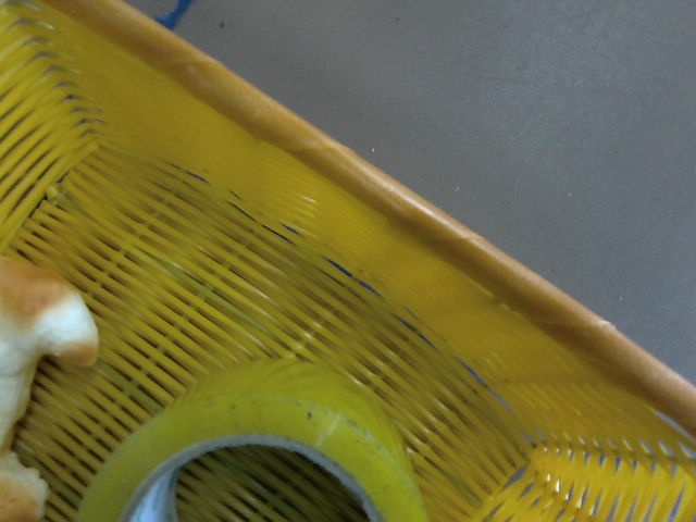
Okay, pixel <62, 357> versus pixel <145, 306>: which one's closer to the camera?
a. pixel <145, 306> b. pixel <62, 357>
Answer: b.
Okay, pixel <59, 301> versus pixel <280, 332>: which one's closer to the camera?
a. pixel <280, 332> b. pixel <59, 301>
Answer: b.
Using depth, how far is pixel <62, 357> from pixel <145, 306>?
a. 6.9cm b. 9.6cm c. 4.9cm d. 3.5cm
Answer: d.
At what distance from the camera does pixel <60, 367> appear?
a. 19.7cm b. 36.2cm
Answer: a.
